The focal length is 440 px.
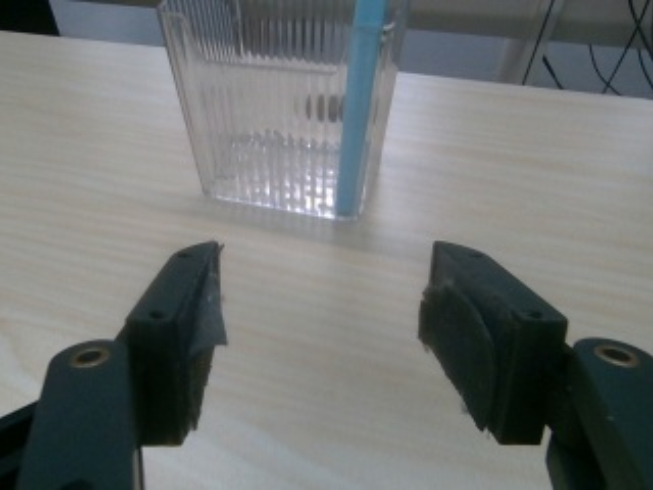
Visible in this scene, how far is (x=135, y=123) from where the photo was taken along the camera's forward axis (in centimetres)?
33.2

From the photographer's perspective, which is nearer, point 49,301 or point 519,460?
point 519,460

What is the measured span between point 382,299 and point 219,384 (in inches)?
3.32

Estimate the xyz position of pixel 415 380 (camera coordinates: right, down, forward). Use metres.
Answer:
(0.035, 0.055, 0.182)

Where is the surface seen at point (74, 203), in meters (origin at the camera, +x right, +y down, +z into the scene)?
(-0.156, -0.026, 0.260)

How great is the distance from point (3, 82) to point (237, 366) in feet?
1.268

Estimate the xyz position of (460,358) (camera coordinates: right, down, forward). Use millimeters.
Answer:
(24, 21, 84)

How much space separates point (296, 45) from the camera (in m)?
0.271

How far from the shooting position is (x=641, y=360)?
6.8cm

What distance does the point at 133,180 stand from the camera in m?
0.278

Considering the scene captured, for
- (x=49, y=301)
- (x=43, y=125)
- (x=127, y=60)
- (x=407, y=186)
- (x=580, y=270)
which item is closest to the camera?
(x=49, y=301)

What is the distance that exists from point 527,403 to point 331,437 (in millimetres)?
106

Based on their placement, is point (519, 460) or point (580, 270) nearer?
point (519, 460)

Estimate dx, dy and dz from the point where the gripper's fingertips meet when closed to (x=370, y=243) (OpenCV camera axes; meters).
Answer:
(0.025, -0.009, 0.127)

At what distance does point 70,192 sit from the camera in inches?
10.48

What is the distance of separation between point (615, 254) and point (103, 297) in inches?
10.18

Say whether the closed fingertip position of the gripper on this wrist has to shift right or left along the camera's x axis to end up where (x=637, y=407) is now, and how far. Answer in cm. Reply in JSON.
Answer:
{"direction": "right", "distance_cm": 4.0}

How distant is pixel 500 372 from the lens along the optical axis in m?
0.074

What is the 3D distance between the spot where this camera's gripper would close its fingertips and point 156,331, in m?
0.052

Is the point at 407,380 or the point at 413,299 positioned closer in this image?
the point at 407,380

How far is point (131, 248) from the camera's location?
0.764 ft

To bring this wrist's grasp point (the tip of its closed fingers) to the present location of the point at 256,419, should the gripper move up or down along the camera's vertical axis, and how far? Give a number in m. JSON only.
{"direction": "down", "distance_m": 0.058}

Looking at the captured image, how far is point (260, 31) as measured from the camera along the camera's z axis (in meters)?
0.267

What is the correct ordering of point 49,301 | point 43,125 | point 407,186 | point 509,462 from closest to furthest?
point 509,462
point 49,301
point 407,186
point 43,125

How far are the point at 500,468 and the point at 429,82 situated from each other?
0.323m

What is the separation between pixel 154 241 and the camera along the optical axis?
23.7cm

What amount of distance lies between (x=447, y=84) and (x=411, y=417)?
0.310m
